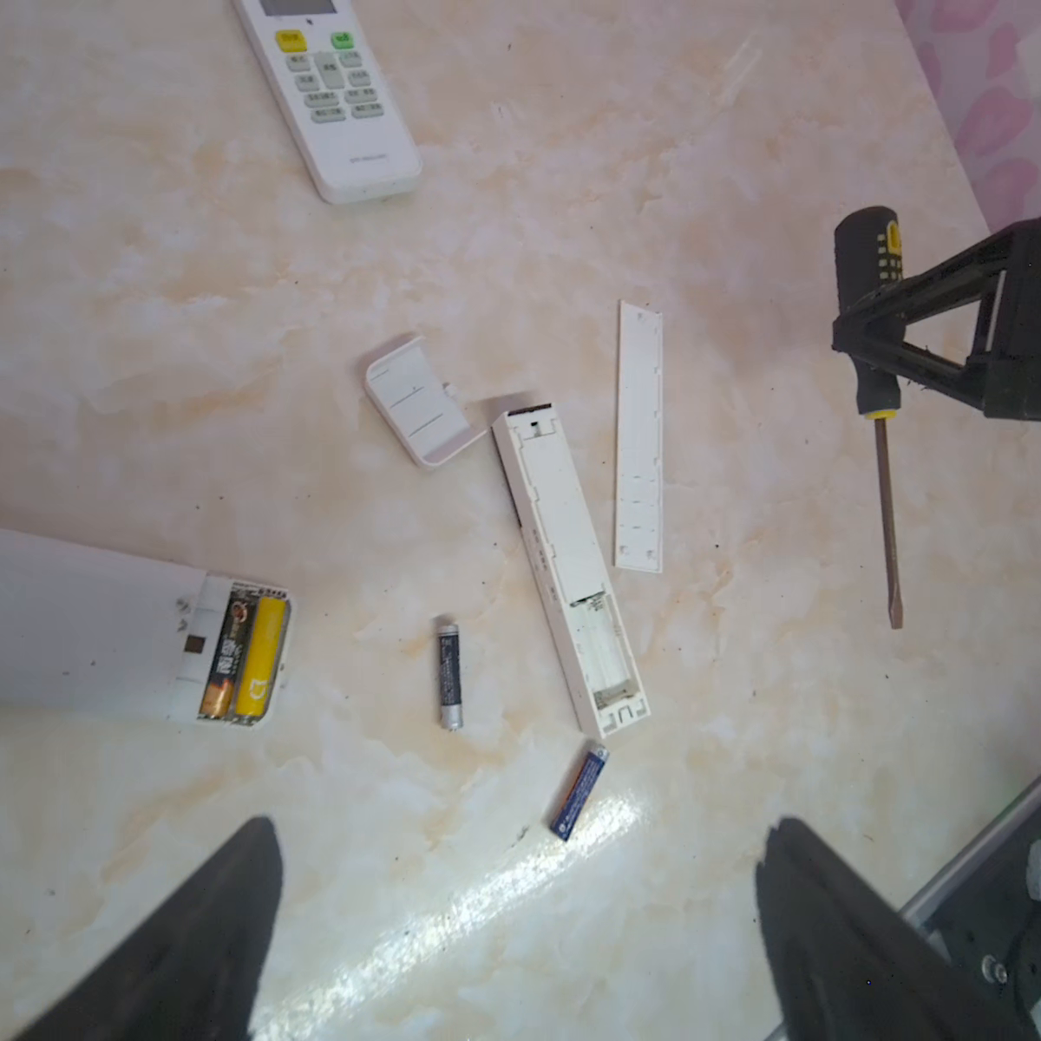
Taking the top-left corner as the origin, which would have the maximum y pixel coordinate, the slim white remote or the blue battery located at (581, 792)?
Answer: the blue battery
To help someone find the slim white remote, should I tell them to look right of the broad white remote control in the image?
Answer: yes
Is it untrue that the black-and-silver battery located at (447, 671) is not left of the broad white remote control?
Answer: no
